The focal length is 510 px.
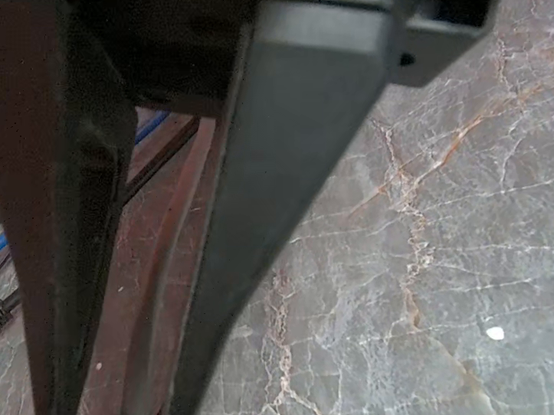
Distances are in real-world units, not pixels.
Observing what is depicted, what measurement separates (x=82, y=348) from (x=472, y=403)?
0.134m

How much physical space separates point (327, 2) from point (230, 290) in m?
0.043

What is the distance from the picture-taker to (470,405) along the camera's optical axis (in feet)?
0.598

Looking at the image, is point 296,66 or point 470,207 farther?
point 470,207

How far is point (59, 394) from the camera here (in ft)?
0.302

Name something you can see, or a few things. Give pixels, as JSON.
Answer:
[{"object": "grey cable", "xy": [137, 348]}]

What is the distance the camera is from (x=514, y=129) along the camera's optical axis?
0.252 m

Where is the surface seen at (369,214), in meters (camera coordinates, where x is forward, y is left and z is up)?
(0.238, -0.035, -0.004)

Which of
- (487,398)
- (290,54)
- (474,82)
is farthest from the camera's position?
(474,82)

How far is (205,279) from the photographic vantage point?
8.9 cm

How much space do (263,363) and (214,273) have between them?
12.2cm

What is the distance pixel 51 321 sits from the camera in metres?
0.087

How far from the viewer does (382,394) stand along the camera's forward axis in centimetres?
18.8

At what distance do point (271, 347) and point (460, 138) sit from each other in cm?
11.7

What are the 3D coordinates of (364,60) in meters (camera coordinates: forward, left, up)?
(0.084, -0.011, 0.019)

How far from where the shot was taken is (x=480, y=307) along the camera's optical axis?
20.4 cm

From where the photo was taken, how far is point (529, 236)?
0.718 ft
